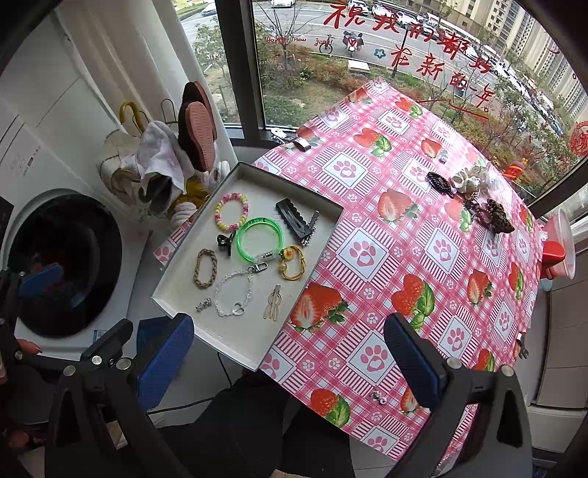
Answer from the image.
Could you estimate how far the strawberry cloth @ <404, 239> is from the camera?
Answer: Approx. 38.7 centimetres.
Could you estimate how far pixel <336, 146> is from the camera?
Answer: Approx. 45.5 centimetres.
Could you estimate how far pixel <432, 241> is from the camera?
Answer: Approx. 38.6 centimetres.
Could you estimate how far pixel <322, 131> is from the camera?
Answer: Approx. 47.3 centimetres.
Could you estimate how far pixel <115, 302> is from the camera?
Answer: Approx. 77.1 centimetres.
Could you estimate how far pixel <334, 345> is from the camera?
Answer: Approx. 34.0 centimetres.
